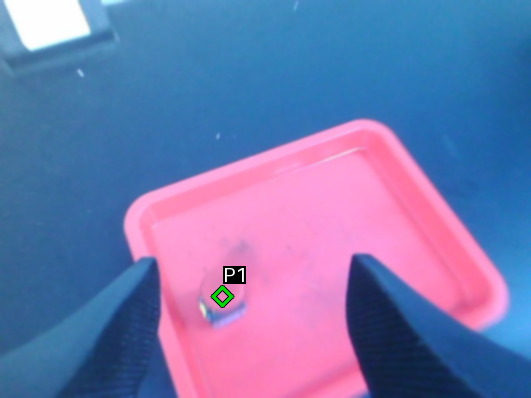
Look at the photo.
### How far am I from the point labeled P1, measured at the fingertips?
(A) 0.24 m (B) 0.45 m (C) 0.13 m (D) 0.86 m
A

